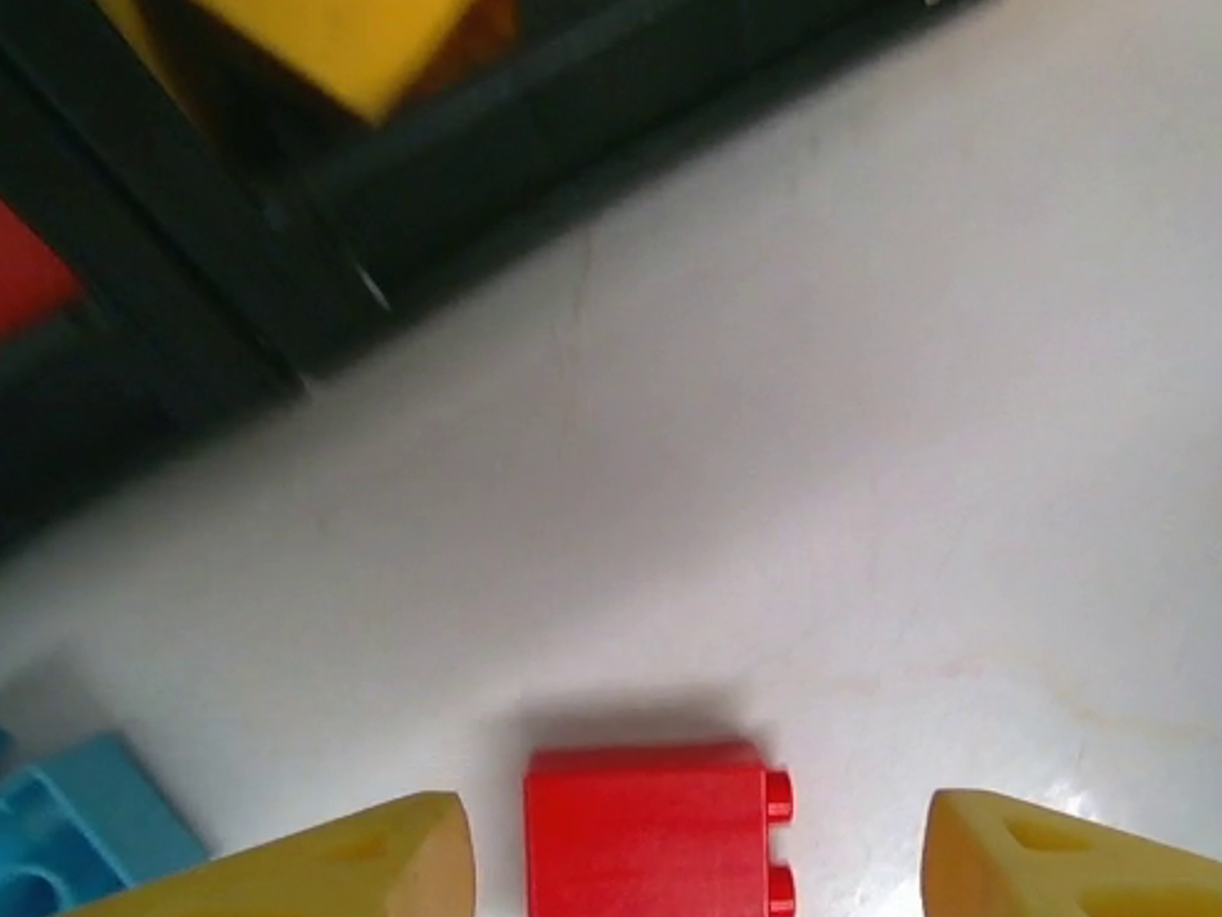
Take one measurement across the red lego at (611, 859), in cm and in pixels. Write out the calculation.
Physical size ≈ 3.7 cm
Endpoints: (526, 863), (766, 853)
Size in pixels = √((766 − 526)² + (863 − 853)²) = 240 px
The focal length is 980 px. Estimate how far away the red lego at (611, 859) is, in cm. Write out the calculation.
Distance from the camera = focal length × physical size ÷ size in pixels = 980 × 3.7 ÷ 240 = 15.1 cm
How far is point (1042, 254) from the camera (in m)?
0.17
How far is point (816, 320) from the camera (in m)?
0.17
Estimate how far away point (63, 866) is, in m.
0.14
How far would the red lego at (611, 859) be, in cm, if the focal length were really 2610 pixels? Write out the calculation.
Distance from the camera = focal length × physical size ÷ size in pixels = 2610 × 3.7 ÷ 240 = 40.2 cm
